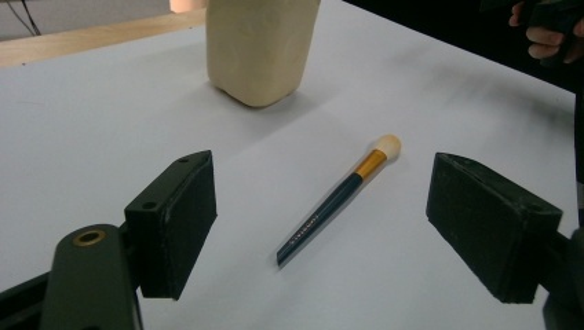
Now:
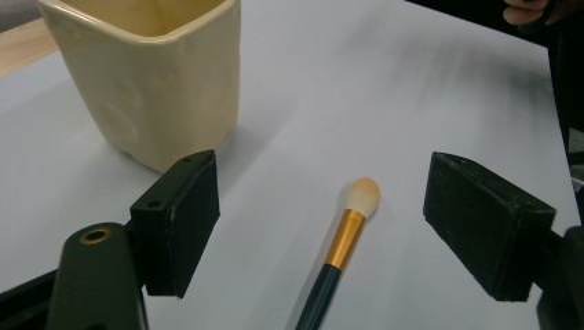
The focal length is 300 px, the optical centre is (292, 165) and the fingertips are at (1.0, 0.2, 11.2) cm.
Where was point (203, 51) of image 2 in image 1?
[295, 12]
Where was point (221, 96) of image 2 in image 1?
[295, 55]
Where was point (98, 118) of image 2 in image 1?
[212, 57]
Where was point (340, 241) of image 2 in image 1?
[366, 163]
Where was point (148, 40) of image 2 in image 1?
out of view
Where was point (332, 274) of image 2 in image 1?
[356, 179]
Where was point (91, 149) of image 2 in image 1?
[194, 85]
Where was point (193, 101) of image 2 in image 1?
[281, 45]
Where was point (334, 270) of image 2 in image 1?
[358, 177]
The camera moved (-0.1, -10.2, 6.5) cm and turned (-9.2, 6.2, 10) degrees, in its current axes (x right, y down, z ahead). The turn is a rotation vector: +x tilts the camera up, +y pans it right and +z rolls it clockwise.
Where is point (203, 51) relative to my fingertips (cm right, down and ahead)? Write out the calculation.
Same point in image 1: (295, 12)
Lens distortion: small
Without the rotation = (295, 12) rotated by (9.2, -6.2, -10) degrees = (227, -51)
Disparity in y = -51 - 51 = -102 px
Pixels from centre = -51 - 165 = -216 px
Depth = (focal length * move down - pixels from centre * move ahead) / disparity = (300 * (-10.2) - (-216) * 6.5) / (-102) = (-3060 - (-1404)) / (-102) = -1656 / (-102) = 16.2 cm
Right of the camera = (x - centre x) * depth / focal length = (203 - 292) * 16.2 / 300 = -4.8 cm
Down from the camera = (y - centre y) * depth / focal length = (51 - 165) * 16.2 / 300 = -6.2 cm
From the fingertips = (right, down, depth) - fingertips = (-4.8, -6.2, 16.2) - (1.0, 0.2, 11.2) = (-5.8, -6.4, 5.0) cm
If I closed now, would that point be between the fingertips? no
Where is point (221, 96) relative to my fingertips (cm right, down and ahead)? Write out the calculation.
Same point in image 1: (295, 55)
Lens distortion: small
Without the rotation = (295, 55) rotated by (9.2, -6.2, -10) degrees = (236, 0)
Disparity in y = 0 - 96 = -96 px
Pixels from centre = 0 - 165 = -165 px
Depth = (focal length * move down - pixels from centre * move ahead) / disparity = (300 * (-10.2) - (-165) * 6.5) / (-96) = (-3060 - (-1072.5)) / (-96) = -1987.5 / (-96) = 20.7 cm
Right of the camera = (x - centre x) * depth / focal length = (221 - 292) * 20.7 / 300 = -4.9 cm
Down from the camera = (y - centre y) * depth / focal length = (96 - 165) * 20.7 / 300 = -4.8 cm
From the fingertips = (right, down, depth) - fingertips = (-4.9, -4.8, 20.7) - (1.0, 0.2, 11.2) = (-5.9, -5.0, 9.5) cm
If I closed now, would that point be between the fingertips? no
